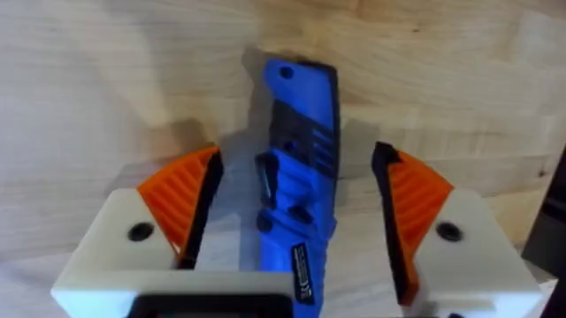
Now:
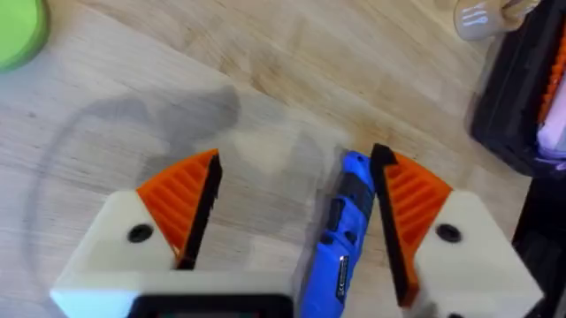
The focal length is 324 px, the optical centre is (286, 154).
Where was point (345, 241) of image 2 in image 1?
[292, 223]
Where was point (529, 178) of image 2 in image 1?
out of view
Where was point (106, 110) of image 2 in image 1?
out of view
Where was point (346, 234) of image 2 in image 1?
[292, 211]
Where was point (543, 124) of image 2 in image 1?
out of view
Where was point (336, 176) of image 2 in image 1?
[265, 103]
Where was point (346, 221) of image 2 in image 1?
[287, 189]
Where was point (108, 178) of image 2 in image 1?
out of view
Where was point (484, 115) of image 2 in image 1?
out of view
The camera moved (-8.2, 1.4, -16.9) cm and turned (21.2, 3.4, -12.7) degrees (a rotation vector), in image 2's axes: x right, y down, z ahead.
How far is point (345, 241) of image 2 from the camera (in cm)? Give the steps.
Match in image 1: (292, 223)
Lens distortion: small
Without the rotation = (292, 223) rotated by (-21.2, -3.4, 12.7) degrees = (239, 363)
Parallax in y = 363 - 241 = 122 px
Pixels from centre = 363 - 154 = 209 px
Depth = (focal length × move down - pixels from centre × move ahead) / parallax = (324 × 1.4 - 209 × (-16.9)) / 122 = (453.6 - (-3532.1)) / 122 = 3985.7 / 122 = 32.7 cm
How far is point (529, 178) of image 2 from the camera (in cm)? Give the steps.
Match in image 1: out of view, so can't triangulate
Depth ≈ 52.3 cm
